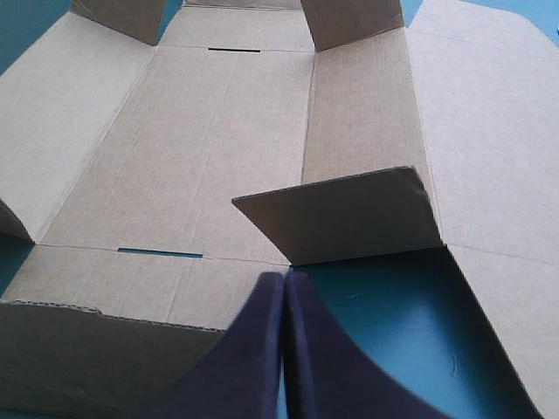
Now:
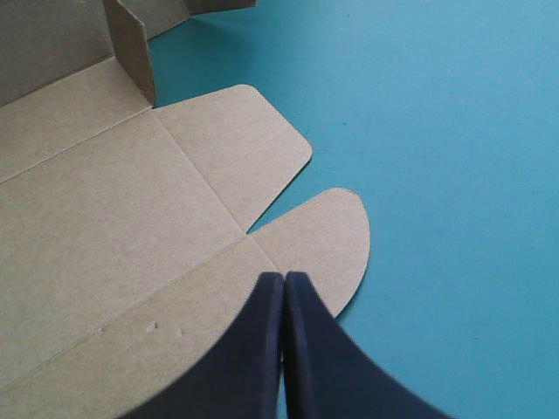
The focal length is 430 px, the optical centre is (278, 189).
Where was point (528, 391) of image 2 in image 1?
out of view
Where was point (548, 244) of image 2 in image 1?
out of view
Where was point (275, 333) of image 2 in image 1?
on the gripper
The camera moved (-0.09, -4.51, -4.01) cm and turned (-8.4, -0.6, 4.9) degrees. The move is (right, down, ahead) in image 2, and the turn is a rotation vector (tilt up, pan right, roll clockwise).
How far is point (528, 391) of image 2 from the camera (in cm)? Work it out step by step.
Same point in image 1: out of view, so can't triangulate
Depth by eye: about 26.9 cm
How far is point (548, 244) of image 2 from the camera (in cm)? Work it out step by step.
Same point in image 1: out of view, so can't triangulate
Depth by eye: about 32.2 cm
